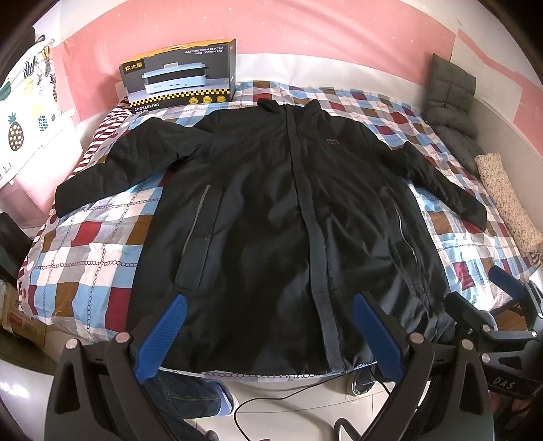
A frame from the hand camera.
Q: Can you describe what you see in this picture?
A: A large black jacket is spread out on a bed with a colourful patchwork cover, with a product box behind it, pink and white walls around, and two black grippers with blue pads in the foreground.
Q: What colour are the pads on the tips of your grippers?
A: The pads on your gripper tips are blue.
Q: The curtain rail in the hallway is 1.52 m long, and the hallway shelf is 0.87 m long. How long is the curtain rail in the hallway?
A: 1.52 m
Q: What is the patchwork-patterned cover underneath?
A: the black jacket and a box
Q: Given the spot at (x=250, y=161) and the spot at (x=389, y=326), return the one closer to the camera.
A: That's the spot at (x=389, y=326).
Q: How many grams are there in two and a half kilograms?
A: There are 2500 grams in two and a half kilograms.
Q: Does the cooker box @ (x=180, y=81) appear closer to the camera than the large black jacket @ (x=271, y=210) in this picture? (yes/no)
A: No.
